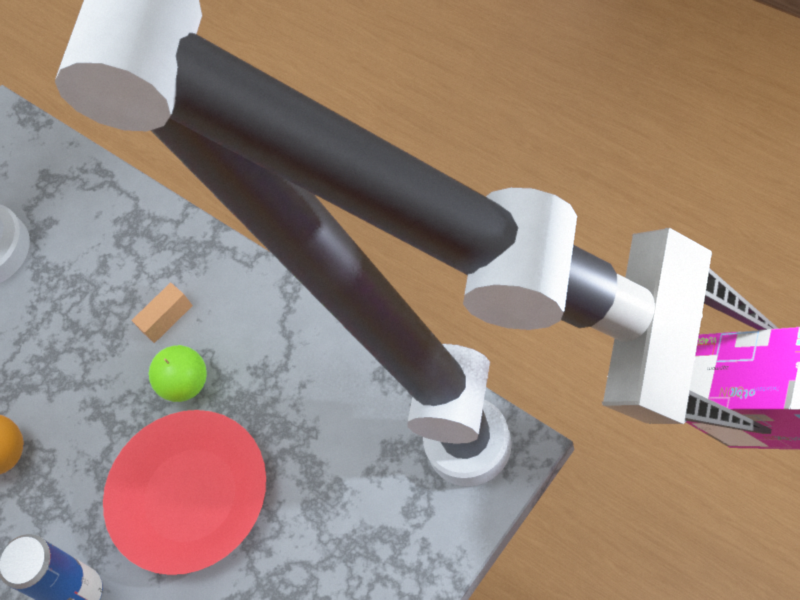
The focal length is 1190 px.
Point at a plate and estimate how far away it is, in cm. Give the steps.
Position in the image: (184, 492)
Edges: (122, 553), (245, 430)
Size in pixels = sqrt((245 - 122)^2 + (553 - 430)^2) = 174 px
Physical size: about 17.9 cm
Depth = focal length * physical size / size in pixels = 1190 * 17.9 / 174 = 122.4 cm
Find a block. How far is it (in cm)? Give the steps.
Position in the image: (162, 312)
Edges: (142, 332), (181, 293)
Size in pixels = sqrt((181 - 142)^2 + (332 - 293)^2) = 55 px
Physical size: about 6.2 cm
Depth = focal length * physical size / size in pixels = 1190 * 6.2 / 55 = 134.1 cm
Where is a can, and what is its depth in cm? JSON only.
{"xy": [47, 571], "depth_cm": 113.9}
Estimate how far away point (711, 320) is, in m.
2.221
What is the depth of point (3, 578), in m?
1.139
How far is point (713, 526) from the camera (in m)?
2.050
